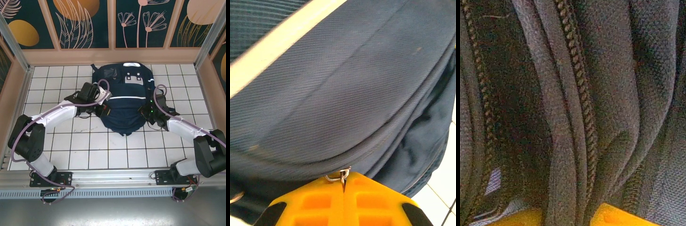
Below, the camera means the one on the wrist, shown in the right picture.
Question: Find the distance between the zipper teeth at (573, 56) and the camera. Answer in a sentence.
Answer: The camera is separated from the zipper teeth at (573, 56) by 7.2 centimeters.

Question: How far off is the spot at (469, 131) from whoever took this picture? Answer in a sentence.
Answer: From the lens, the spot at (469, 131) is about 7.1 centimeters away.

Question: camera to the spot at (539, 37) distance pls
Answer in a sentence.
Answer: The camera's distance to the spot at (539, 37) comes out to 6.8 centimeters.

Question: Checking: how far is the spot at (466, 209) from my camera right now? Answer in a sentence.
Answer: The camera sees the spot at (466, 209) at a depth of 7.5 centimeters.

